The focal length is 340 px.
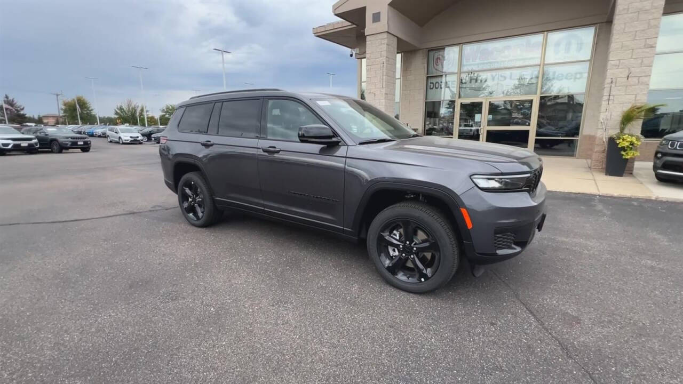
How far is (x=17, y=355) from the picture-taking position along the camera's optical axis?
88.9 inches

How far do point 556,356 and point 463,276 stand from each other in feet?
3.87

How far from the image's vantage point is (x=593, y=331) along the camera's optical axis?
8.18ft

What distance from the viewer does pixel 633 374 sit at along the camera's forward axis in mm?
2076

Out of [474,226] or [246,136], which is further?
[246,136]

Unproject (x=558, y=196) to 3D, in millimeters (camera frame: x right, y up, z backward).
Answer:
(4309, -79, -6789)

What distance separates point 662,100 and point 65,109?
9507 centimetres

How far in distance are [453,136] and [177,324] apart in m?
12.7

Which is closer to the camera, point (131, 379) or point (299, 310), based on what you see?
point (131, 379)

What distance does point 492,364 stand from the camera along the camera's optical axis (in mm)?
2189

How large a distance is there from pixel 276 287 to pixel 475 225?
72.0 inches

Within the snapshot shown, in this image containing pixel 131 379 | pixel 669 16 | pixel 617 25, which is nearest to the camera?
pixel 131 379

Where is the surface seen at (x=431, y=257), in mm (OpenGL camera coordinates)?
(801, -587, -3053)

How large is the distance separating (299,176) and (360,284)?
1240mm

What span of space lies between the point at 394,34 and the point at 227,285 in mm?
10807

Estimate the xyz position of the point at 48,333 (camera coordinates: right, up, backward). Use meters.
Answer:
(-2.14, -1.04, -2.50)

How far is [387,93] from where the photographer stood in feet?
38.3

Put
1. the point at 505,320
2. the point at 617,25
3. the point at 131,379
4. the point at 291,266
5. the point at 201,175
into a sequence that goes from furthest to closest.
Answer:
the point at 617,25
the point at 201,175
the point at 291,266
the point at 505,320
the point at 131,379

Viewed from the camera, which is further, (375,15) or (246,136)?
(375,15)

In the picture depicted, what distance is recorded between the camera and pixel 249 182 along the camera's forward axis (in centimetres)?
406

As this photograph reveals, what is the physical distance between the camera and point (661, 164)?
7.08 meters

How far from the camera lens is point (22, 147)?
17500 mm

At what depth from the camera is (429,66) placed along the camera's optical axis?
46.2 feet
